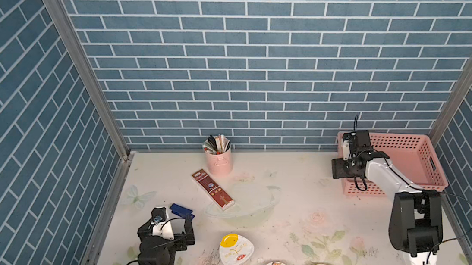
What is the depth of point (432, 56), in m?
0.974
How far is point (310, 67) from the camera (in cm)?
99.1
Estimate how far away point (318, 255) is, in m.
0.956
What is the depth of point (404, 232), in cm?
66.3
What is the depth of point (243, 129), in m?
1.192
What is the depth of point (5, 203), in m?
0.686
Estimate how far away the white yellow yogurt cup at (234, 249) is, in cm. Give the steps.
Edges: (222, 260), (245, 238)
True size ≈ 8.5 cm
Apparent size = √((245 - 222)² + (260 - 238)²) = 32 px
Focal length ≈ 320 px
Depth = focal length × true size / apparent size = 320 × 8.5 / 32 = 85.0 cm
